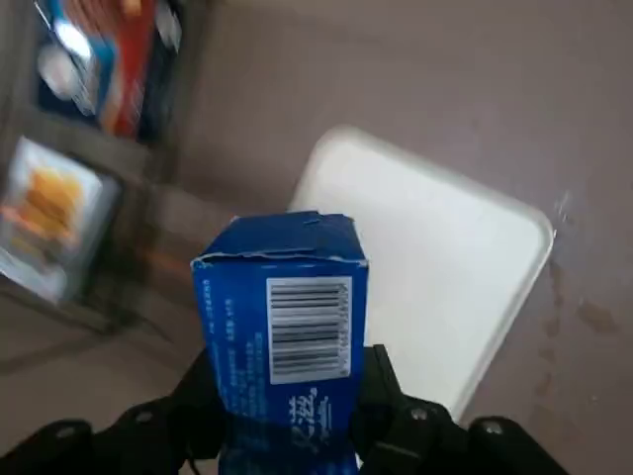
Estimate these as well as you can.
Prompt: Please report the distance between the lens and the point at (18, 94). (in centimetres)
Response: It's roughly 43.4 cm from the lens.

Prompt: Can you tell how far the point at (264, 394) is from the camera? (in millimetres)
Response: It's about 111 mm away.

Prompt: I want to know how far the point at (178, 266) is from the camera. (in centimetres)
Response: Close to 44.3 cm.

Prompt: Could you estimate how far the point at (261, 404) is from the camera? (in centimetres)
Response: Roughly 11.2 cm from the viewpoint.

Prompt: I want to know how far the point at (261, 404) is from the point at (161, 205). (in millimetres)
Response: They're about 372 mm apart.

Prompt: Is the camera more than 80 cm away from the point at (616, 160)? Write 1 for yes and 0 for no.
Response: 0

